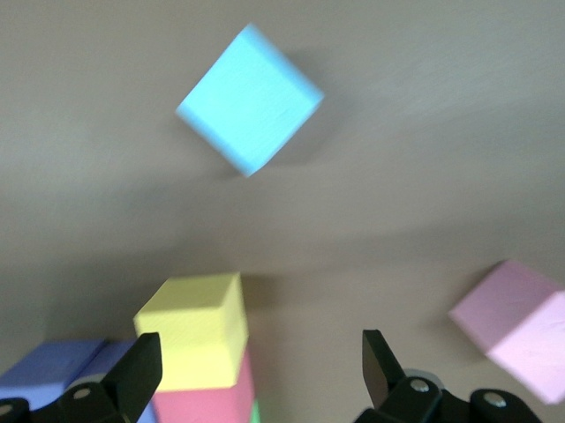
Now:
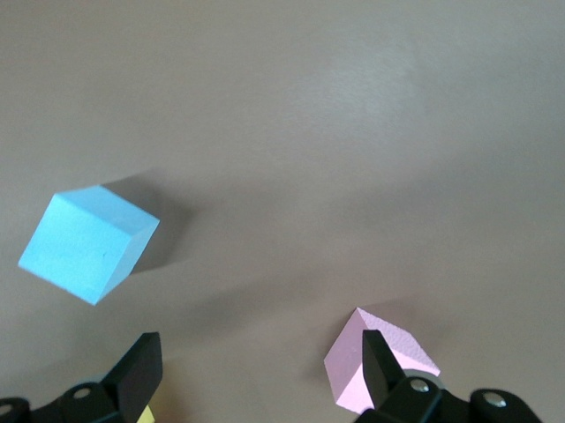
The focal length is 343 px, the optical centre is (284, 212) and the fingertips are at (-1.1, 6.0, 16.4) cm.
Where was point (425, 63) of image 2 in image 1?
out of view
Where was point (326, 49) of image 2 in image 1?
out of view
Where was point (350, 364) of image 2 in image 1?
[508, 314]
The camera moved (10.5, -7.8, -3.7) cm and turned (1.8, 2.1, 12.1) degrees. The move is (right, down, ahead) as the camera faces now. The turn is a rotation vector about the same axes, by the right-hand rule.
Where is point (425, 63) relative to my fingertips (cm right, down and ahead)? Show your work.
In image 1: out of view, so can't triangulate
Depth by eye ~ 28.2 cm
Right of the camera ~ 11.7 cm
Down from the camera ~ -12.4 cm
From the fingertips = (right, down, depth) - fingertips = (11.7, -12.4, 28.2) - (-1.1, 6.0, 16.4) = (12.8, -18.4, 11.8) cm
Between the fingers? no
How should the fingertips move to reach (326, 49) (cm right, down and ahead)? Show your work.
In image 1: out of view, so can't triangulate
Depth by eye ~ 27.7 cm
Right of the camera = (x - centre x) * depth / focal length = (326 - 284) * 27.7 / 343 = 3.4 cm
Down from the camera = (y - centre y) * depth / focal length = (49 - 212) * 27.7 / 343 = -13.2 cm
From the fingertips = (right, down, depth) - fingertips = (3.4, -13.2, 27.7) - (-1.1, 6.0, 16.4) = (4.5, -19.2, 11.3) cm
Between the fingers? no
